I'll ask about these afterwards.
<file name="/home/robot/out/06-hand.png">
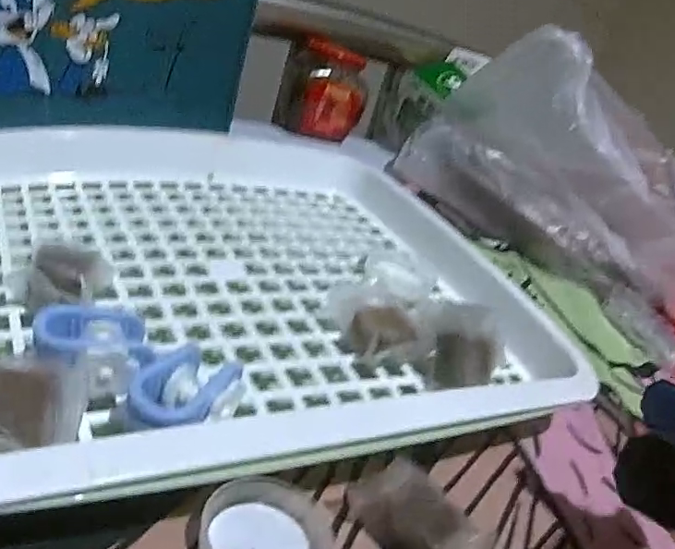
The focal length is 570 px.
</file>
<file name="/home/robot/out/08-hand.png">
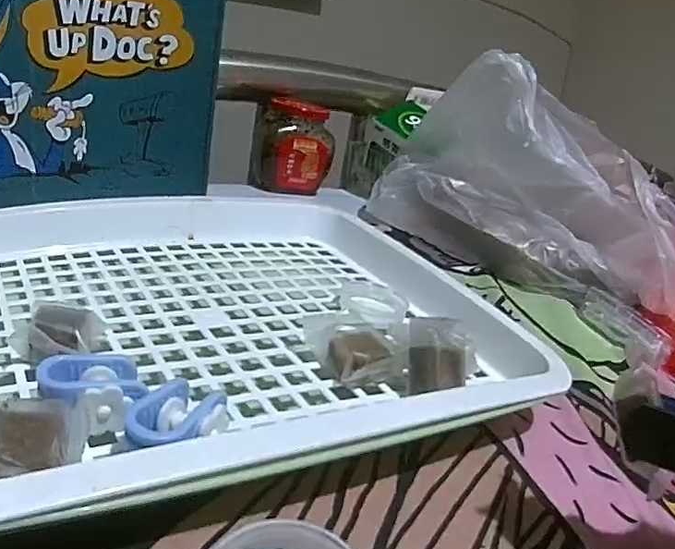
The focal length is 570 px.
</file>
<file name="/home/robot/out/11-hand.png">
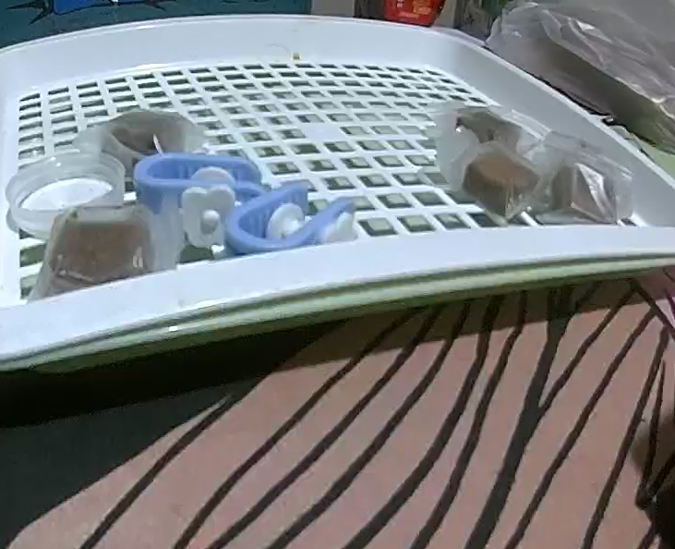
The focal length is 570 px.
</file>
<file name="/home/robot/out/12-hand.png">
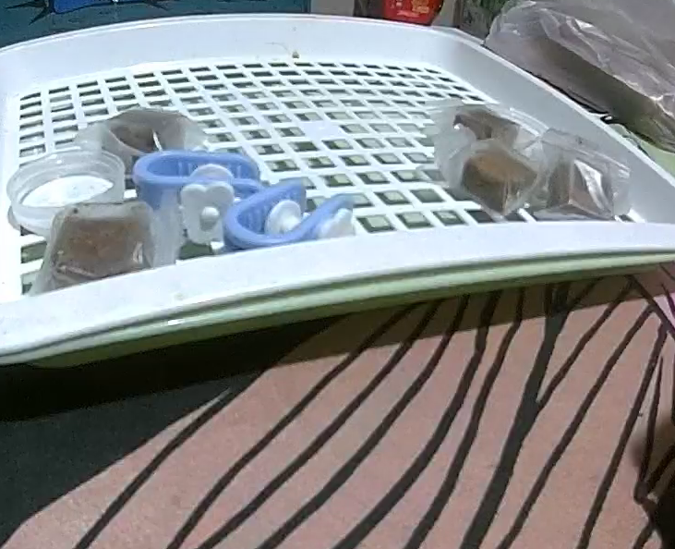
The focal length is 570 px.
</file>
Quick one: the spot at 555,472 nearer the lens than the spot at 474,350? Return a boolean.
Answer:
True
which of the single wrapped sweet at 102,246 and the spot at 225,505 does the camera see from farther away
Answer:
single wrapped sweet at 102,246
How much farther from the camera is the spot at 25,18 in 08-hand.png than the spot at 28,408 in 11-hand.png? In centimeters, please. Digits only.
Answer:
25.3
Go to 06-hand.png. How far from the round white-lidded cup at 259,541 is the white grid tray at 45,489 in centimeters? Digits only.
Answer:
7.2
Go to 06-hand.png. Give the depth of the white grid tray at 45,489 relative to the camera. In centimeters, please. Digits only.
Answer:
11.1
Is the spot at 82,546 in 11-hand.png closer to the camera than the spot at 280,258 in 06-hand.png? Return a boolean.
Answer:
True
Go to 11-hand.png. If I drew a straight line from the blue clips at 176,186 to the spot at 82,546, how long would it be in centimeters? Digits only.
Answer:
10.2
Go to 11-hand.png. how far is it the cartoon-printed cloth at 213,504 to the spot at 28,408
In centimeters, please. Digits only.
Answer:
5.7
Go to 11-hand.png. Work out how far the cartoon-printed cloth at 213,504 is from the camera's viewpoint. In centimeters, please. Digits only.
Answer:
11.8
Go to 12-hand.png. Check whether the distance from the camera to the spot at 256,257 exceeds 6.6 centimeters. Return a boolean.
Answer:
True
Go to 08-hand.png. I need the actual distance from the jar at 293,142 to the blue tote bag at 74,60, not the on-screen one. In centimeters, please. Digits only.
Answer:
24.6
